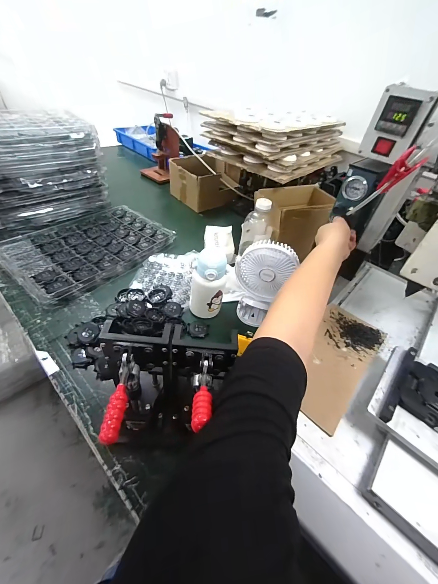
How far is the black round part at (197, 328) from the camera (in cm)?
61.7
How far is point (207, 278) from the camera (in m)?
0.568
